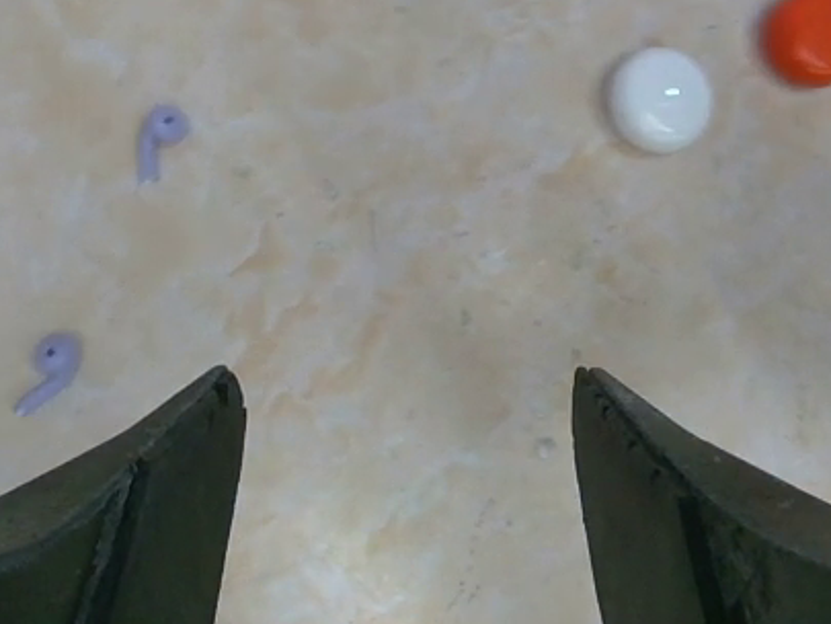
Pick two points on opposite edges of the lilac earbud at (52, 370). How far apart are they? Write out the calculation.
Physical span ≈ 3.0 cm
Edges: (40, 407), (65, 333)
Apparent span = √((65 − 40)² + (407 − 333)²) = 78 px
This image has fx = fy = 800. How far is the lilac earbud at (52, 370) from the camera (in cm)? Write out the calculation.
Depth = focal length × physical span ÷ apparent span = 800 × 3.0 ÷ 78 = 30.8 cm
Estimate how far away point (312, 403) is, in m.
0.33
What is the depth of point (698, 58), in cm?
39.3
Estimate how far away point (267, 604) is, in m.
0.32
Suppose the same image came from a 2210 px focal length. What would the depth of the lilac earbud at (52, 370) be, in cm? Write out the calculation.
Depth = focal length × physical span ÷ apparent span = 2210 × 3.0 ÷ 78 = 85.0 cm
